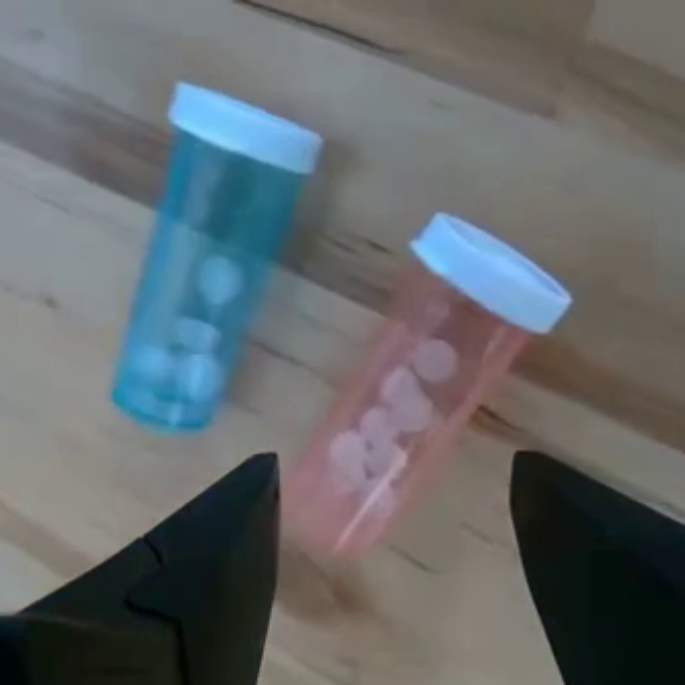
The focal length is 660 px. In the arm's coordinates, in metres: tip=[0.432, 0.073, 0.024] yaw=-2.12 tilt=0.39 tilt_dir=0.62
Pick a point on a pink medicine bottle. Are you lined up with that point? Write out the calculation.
Pink medicine bottle: pixel (373, 463)
Spot straight below the gripper: (441, 431)
Gap right in the picture ≈ -0.014 m
Gap up in the picture ≈ -0.008 m
Picture right, in the arm's axes = (cos(yaw), sin(yaw)) = (cos(-2.12), sin(-2.12)) = (-0.522, -0.853)
Picture up, in the arm's axes = (-sin(yaw), cos(yaw)) = (0.853, -0.522)
Move = gap right × picture right + gap up × picture up = -0.014 × (-0.522, -0.853) + (-0.008) × (0.853, -0.522) = (0.000, 0.016) m
New position = tip + move = (0.432, 0.073) + (0.000, 0.016) = (0.432, 0.089) m
Distance to move = √(0.000² + 0.016²) = 0.016 m
Lined up (within 0.02 m)? 0.016 < 0.02, so yes
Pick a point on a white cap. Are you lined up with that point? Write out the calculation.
White cap: pixel (234, 124)
Spot straight below the gripper: (441, 431)
Gap right in the picture ≈ -0.036 m
Gap up in the picture ≈ 0.059 m
Picture right, in the arm's axes = (cos(yaw), sin(yaw)) = (cos(-2.12), sin(-2.12)) = (-0.522, -0.853)
Picture up, in the arm's axes = (-sin(yaw), cos(yaw)) = (0.853, -0.522)
Move = gap right × picture right + gap up × picture up = -0.036 × (-0.522, -0.853) + 0.059 × (0.853, -0.522) = (0.069, 0.000) m
New position = tip + move = (0.432, 0.073) + (0.069, 0.000) = (0.501, 0.073) m
Distance to move = √(0.069² + 0.000²) = 0.069 m
Lined up (within 0.02 m)? 0.069 ≥ 0.02, so no
